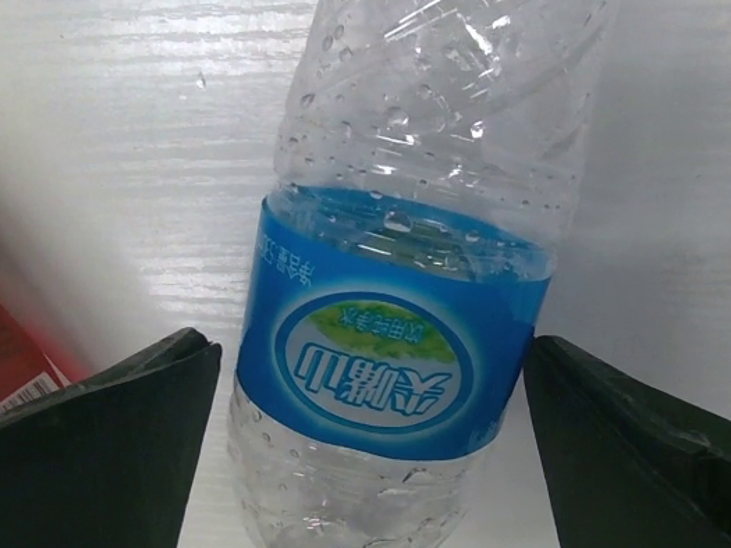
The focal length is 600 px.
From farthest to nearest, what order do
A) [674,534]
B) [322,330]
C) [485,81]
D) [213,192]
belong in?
[213,192] > [485,81] > [322,330] > [674,534]

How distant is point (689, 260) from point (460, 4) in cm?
9.1

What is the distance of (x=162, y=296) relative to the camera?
0.18 meters

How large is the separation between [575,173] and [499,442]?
0.08m

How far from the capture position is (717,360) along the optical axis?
167mm

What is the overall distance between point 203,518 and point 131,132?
123 millimetres

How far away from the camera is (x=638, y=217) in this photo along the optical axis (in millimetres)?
157

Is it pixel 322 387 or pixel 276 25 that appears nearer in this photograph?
pixel 322 387

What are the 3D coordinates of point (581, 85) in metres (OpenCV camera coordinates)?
(0.054, -0.047, 0.148)

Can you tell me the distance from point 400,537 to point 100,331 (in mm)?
107

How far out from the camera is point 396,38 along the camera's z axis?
0.15 metres

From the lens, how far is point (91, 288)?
0.583ft

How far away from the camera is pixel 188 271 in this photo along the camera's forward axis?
17.3cm

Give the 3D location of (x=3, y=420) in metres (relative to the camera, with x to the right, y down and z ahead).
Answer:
(-0.054, 0.022, 0.090)

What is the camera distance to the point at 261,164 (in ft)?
0.53

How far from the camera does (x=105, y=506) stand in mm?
94

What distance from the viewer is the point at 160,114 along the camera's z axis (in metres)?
0.16

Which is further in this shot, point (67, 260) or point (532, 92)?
point (67, 260)

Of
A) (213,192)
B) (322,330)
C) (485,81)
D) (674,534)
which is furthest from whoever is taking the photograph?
(213,192)

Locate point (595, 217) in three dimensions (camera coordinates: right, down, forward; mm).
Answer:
(61, -15, 158)

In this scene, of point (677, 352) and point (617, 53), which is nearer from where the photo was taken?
point (617, 53)

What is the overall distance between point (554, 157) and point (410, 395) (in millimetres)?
77

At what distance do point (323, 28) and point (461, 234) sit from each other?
73 mm
